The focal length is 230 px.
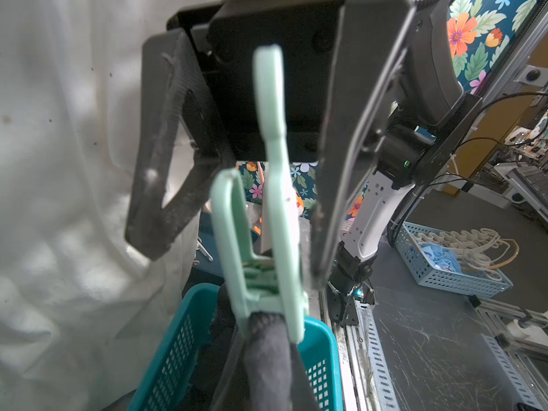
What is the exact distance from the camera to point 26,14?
16.1 cm

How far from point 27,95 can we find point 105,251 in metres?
0.166

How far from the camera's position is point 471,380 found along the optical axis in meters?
0.526

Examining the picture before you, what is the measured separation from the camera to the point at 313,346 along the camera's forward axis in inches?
16.19

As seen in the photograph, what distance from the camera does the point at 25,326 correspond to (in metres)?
0.253

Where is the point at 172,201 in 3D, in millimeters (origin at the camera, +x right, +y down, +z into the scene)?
(-40, -2, 91)

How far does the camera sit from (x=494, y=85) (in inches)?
24.41

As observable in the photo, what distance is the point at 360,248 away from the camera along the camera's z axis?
0.488m

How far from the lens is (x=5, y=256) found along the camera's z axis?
22.2cm

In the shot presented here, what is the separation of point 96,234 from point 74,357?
0.546ft

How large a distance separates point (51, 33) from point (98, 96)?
4.2 centimetres

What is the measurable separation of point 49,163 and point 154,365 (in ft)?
0.801

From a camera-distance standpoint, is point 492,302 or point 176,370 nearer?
point 176,370

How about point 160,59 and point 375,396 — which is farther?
point 375,396

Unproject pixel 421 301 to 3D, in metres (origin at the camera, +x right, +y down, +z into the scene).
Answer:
(0.436, 0.267, 0.678)

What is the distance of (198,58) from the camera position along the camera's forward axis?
0.098 metres

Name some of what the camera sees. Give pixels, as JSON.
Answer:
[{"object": "mint clothespin", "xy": [260, 281]}]

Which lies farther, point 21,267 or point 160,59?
point 21,267
